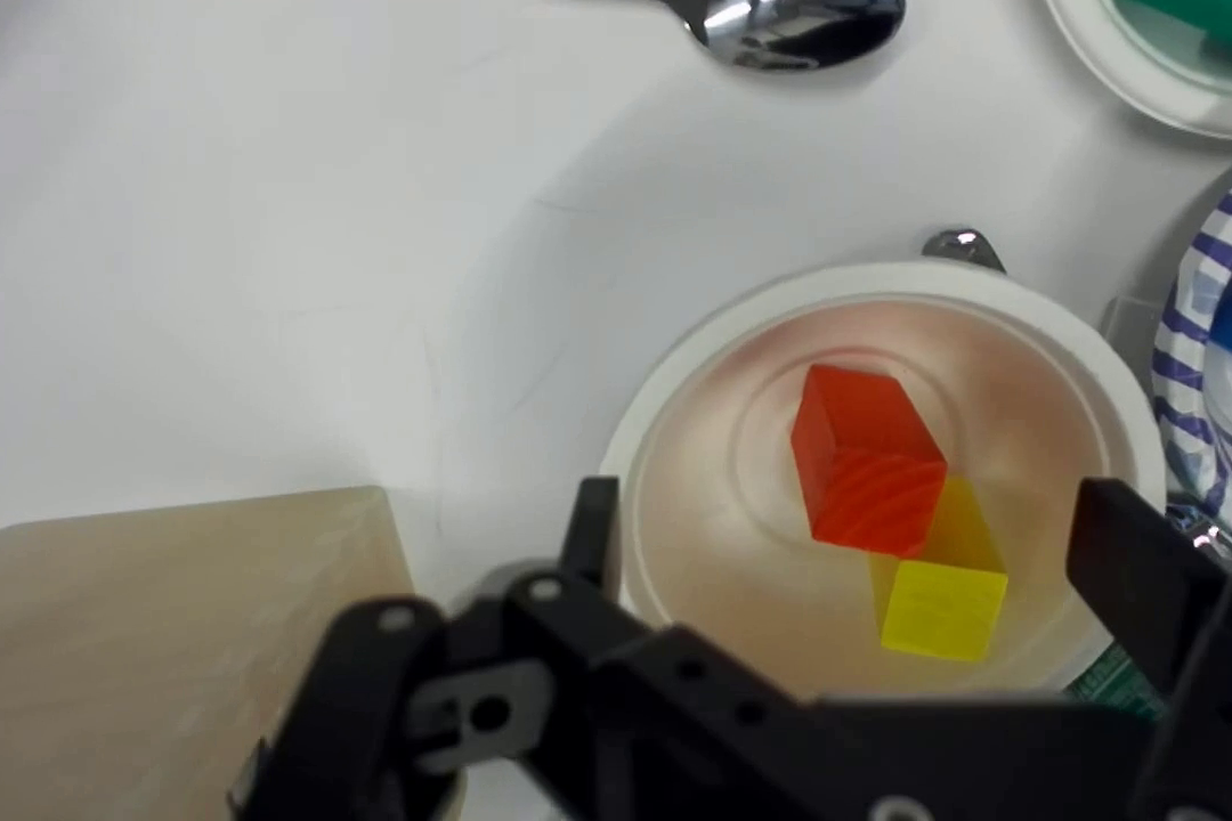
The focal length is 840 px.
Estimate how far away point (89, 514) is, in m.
0.290
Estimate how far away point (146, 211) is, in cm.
25.1
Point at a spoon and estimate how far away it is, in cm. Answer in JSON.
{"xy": [773, 35], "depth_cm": 21.5}
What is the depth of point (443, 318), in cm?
26.5
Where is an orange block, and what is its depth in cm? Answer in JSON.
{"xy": [869, 460], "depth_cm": 20.3}
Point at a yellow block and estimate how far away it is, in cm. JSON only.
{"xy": [940, 588], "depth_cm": 21.7}
